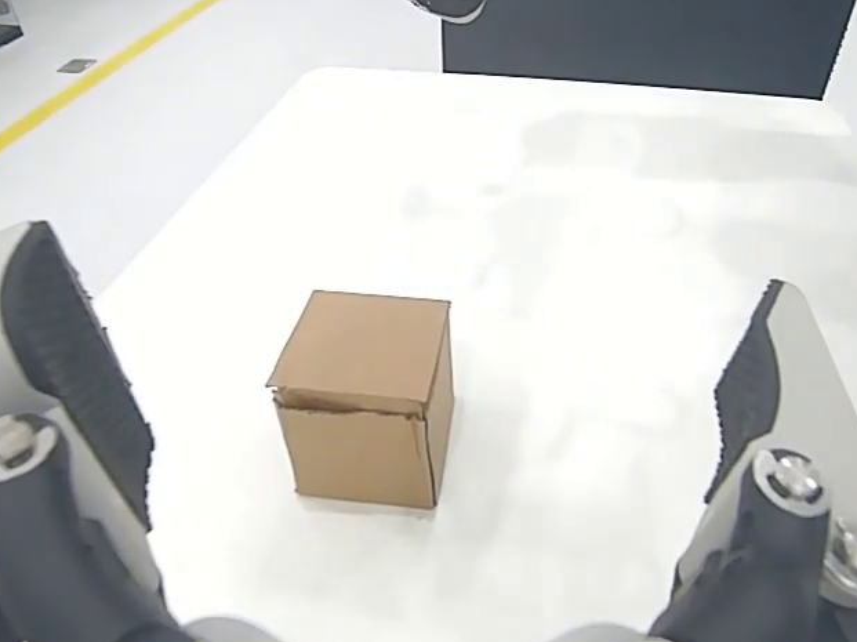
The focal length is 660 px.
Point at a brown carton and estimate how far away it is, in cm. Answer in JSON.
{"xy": [360, 380], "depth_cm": 32.6}
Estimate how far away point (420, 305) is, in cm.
36.7
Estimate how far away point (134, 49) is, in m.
2.58
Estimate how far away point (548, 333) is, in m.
0.46
